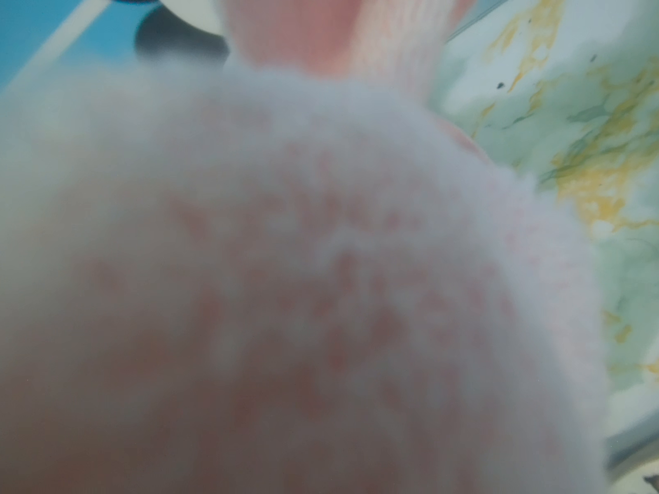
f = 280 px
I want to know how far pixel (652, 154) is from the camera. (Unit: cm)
It's about 8.7 cm away.
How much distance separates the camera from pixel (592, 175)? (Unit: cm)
Roughly 9.4 cm from the viewpoint.
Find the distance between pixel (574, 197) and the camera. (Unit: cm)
It's about 9.6 cm away.
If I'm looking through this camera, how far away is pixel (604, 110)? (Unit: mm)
Close to 94 mm.
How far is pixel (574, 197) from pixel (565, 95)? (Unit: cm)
Around 3.9 cm.
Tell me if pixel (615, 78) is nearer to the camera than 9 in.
Yes
